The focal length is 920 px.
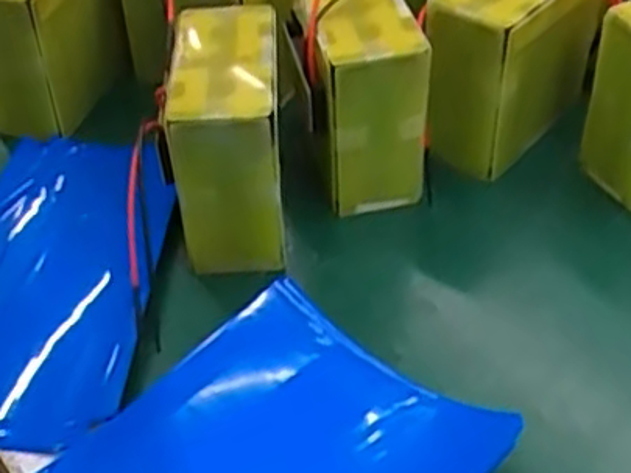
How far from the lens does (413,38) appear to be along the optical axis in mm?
647

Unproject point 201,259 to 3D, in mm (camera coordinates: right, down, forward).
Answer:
(-84, 17, 676)

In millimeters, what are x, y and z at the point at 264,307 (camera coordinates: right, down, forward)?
(-32, 44, 570)

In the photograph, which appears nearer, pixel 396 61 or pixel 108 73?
pixel 396 61

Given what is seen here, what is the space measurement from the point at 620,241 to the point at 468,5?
0.212 m

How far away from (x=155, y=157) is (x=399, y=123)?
0.179 m

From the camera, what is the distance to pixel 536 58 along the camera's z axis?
0.708 meters

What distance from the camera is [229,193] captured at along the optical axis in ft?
2.017

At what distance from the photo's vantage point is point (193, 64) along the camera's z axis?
633mm

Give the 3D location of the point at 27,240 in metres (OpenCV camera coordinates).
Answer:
(-0.234, 0.003, 0.734)

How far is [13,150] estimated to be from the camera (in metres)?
0.780

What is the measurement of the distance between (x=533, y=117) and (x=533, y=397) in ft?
0.839

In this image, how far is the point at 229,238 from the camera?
0.655m

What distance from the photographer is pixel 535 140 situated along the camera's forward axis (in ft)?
2.526

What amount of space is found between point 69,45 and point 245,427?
16.23 inches

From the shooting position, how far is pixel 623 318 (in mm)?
656

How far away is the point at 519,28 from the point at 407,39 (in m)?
0.087

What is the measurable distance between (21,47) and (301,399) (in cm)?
38.2

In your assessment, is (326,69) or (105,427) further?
(326,69)

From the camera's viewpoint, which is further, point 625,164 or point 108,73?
point 108,73

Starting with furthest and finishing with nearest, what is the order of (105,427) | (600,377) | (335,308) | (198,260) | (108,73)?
(108,73)
(335,308)
(198,260)
(600,377)
(105,427)

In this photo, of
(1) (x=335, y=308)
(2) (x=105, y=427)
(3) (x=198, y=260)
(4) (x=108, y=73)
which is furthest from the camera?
(4) (x=108, y=73)

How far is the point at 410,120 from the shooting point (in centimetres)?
67.4
